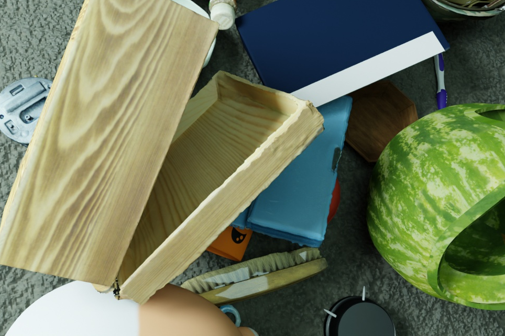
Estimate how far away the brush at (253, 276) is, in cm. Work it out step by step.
Edges: (188, 290), (319, 250)
Physical size across the line of sight: about 17.4 cm
Apparent size = sqrt((319 - 188)^2 + (290 - 250)^2) = 137 px
Focal length: about 480 px
Distance from the camera = focal length * physical size / apparent size = 480 * 17.4 / 137 = 61.0 cm
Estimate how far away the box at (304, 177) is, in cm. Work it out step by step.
Edges: (343, 96), (301, 245)
Physical size across the line of sight: about 19.5 cm
Apparent size = sqrt((343 - 301)^2 + (245 - 96)^2) = 155 px
Distance from the camera = focal length * physical size / apparent size = 480 * 19.5 / 155 = 60.4 cm
